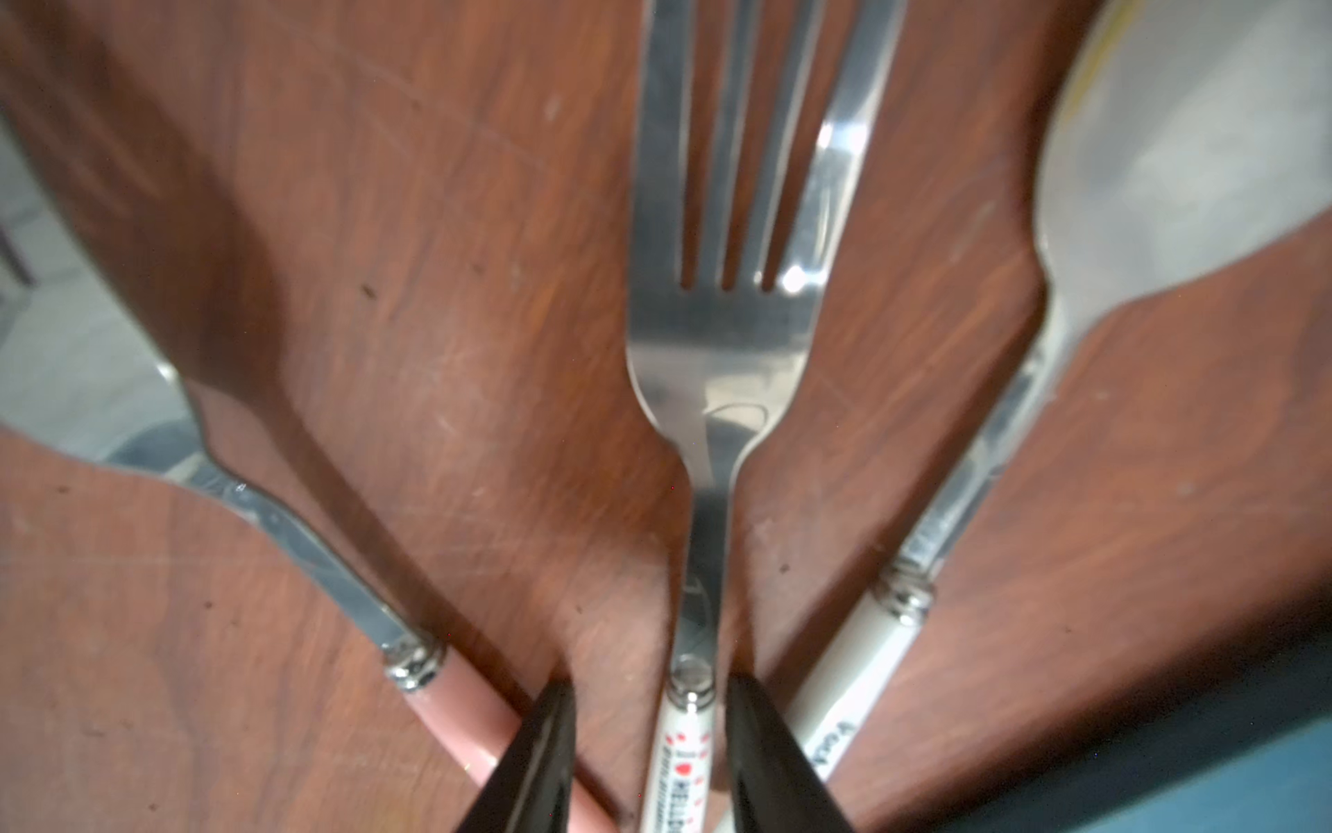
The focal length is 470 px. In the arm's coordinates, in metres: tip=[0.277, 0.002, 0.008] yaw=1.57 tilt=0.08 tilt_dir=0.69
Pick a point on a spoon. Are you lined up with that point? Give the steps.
Spoon: pixel (1124, 181)
Spot straight below the gripper: (660, 684)
Error right in the image ≈ 0.049 m
Error up in the image ≈ 0.087 m
Image right, in the arm's axes = (cos(yaw), sin(yaw)) = (cos(1.57), sin(1.57)) = (0.001, 1.000)
Image up, in the arm's axes = (-sin(yaw), cos(yaw)) = (-1.000, 0.001)
Move = error right · image right + error up · image up = 0.049 · (0.001, 1.000) + 0.087 · (-1.000, 0.001) = (-0.087, 0.049) m
Goal = tip + move = (0.277, 0.002) + (-0.087, 0.049) = (0.190, 0.051) m
Length of the move = √((-0.087)² + 0.049²) = 0.100 m
Lined up (within 0.02 m)? 0.100 ≥ 0.02, so no
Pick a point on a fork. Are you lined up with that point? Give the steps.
Fork: pixel (720, 347)
Spot straight below the gripper: (660, 684)
Error right in the image ≈ 0.007 m
Error up in the image ≈ 0.069 m
Image right, in the arm's axes = (cos(yaw), sin(yaw)) = (cos(1.57), sin(1.57)) = (0.001, 1.000)
Image up, in the arm's axes = (-sin(yaw), cos(yaw)) = (-1.000, 0.001)
Move = error right · image right + error up · image up = 0.007 · (0.001, 1.000) + 0.069 · (-1.000, 0.001) = (-0.069, 0.007) m
Goal = tip + move = (0.277, 0.002) + (-0.069, 0.007) = (0.208, 0.009) m
Length of the move = √((-0.069)² + 0.007²) = 0.069 m
Lined up (within 0.02 m)? 0.069 ≥ 0.02, so no
